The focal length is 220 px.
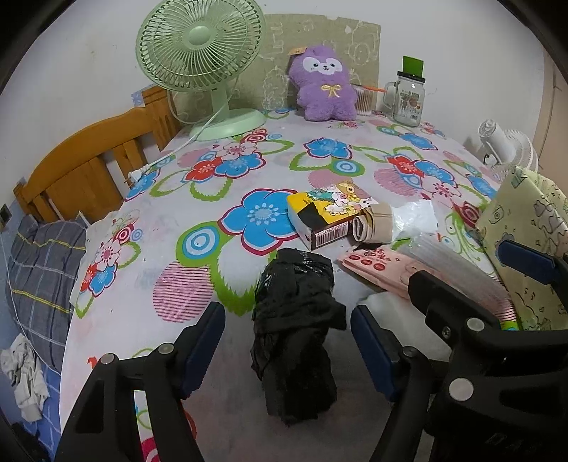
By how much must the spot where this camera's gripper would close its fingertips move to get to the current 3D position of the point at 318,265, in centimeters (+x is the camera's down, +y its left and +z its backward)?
(-2.4, -2.1, -1.0)

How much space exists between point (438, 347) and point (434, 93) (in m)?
0.771

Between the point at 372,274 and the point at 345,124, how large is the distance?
378 mm

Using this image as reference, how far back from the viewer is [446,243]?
0.177m

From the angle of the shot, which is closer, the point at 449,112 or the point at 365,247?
the point at 365,247

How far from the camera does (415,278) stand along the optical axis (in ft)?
0.301

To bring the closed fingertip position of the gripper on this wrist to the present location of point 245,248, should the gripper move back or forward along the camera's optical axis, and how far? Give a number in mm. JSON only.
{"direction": "forward", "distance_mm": 57}

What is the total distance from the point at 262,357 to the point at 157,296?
0.110 m

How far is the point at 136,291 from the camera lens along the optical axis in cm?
16.1

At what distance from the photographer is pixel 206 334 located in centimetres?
8.8

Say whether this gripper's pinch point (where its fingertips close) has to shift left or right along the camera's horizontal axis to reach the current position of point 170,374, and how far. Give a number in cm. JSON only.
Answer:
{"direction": "left", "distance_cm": 4.2}

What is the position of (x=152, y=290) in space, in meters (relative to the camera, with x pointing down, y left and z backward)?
(0.036, 0.116, -0.162)

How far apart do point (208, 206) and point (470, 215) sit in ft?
1.067

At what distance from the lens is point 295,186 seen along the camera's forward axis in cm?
24.4

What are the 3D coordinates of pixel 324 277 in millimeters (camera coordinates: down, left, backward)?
(18, -23, -133)

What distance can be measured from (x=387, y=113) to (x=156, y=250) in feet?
2.055

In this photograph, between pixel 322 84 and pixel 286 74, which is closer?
pixel 322 84

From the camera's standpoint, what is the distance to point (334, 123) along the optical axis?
1.317 feet

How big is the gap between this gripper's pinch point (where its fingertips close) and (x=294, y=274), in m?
0.020

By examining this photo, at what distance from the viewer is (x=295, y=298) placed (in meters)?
0.117

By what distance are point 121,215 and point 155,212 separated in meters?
0.067

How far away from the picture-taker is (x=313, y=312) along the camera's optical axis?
0.355ft

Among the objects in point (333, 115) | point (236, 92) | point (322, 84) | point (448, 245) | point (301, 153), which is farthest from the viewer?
point (236, 92)

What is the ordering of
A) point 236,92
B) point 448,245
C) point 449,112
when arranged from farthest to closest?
1. point 449,112
2. point 236,92
3. point 448,245

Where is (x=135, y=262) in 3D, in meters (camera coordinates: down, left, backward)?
(0.015, 0.152, -0.183)

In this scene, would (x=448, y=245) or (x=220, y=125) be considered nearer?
(x=448, y=245)

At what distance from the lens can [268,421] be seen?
10.0cm
